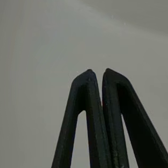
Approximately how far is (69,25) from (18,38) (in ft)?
0.31

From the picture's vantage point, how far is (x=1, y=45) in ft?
1.08

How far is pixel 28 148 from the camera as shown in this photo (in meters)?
0.34

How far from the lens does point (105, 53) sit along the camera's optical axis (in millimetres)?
453

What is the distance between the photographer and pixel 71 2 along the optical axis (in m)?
0.46

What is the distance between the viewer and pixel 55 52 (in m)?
0.42

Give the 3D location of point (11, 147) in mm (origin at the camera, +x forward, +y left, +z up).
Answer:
(329, 70, -61)

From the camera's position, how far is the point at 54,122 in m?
0.37

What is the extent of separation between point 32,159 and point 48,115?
0.05 metres

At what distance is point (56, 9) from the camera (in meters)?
0.45

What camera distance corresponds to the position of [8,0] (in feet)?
1.19

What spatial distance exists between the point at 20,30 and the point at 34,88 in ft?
0.22

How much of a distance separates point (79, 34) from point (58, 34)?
0.03 metres

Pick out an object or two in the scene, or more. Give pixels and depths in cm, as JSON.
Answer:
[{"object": "basin", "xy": [100, 18], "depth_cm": 47.3}]

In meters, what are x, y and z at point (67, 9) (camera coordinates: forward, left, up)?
(0.456, 0.022, 0.096)
